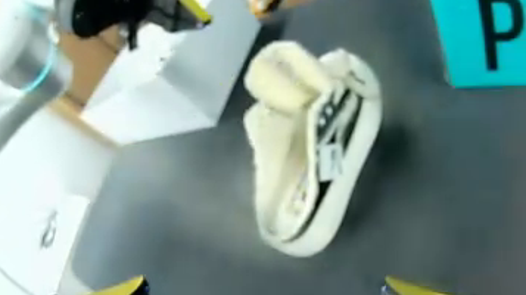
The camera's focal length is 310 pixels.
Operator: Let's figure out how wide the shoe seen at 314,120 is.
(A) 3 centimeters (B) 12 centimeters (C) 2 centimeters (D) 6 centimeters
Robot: B
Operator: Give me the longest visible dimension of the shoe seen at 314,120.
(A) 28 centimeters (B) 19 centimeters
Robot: B
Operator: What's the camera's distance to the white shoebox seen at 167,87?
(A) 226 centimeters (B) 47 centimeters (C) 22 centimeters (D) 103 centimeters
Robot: B
